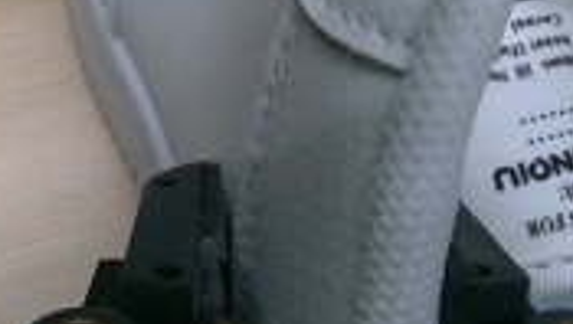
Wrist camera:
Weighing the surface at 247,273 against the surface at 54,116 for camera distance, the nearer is the surface at 247,273.
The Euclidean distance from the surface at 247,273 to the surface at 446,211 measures three centimetres.
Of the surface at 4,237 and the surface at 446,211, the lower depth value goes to the surface at 446,211.
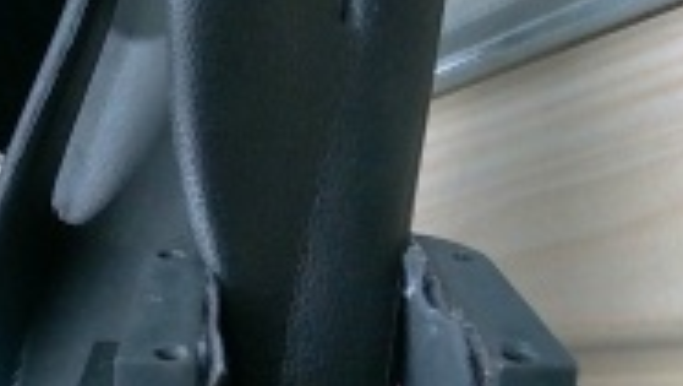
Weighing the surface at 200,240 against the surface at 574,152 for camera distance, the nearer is the surface at 200,240.
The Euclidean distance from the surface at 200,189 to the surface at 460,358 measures four centimetres.
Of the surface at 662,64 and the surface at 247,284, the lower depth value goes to the surface at 247,284.
